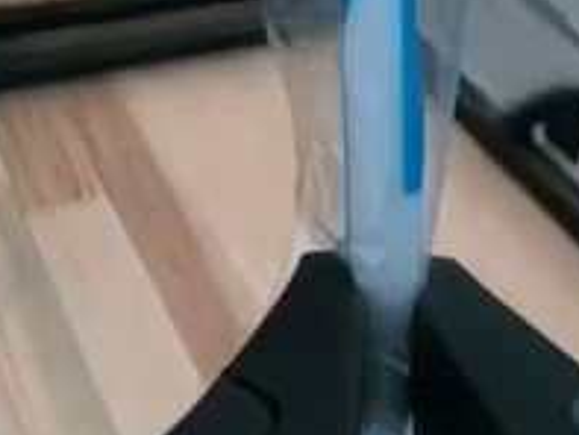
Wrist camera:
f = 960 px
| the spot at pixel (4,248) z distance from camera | 47cm |
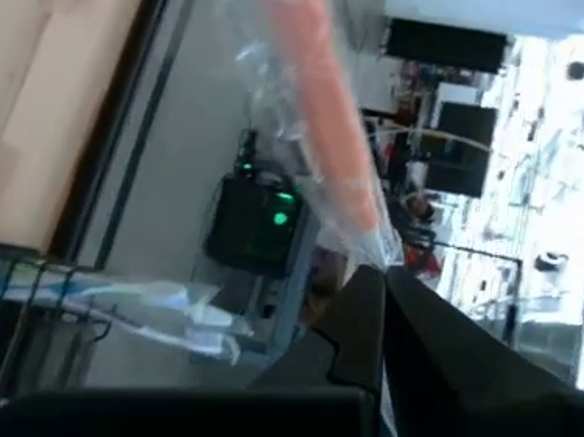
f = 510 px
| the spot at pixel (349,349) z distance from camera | 7cm |
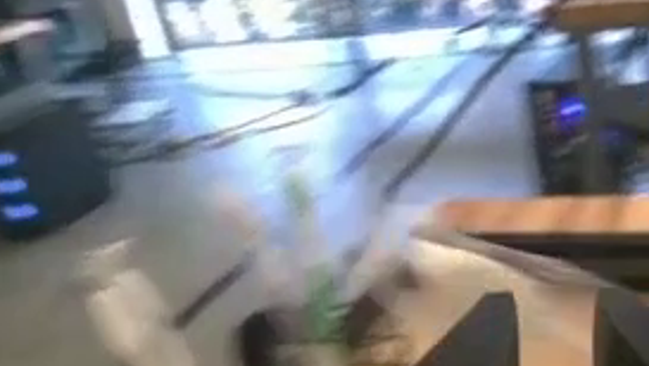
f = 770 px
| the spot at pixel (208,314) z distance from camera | 258cm |
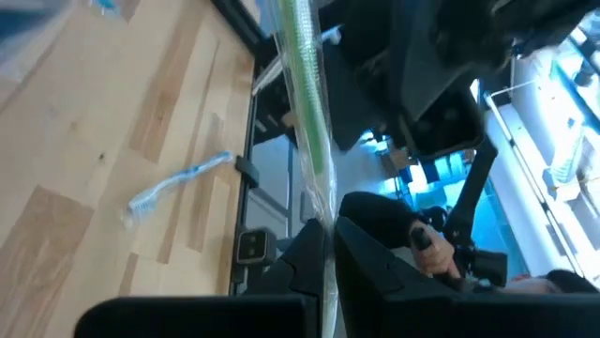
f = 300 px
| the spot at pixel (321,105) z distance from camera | 10cm |
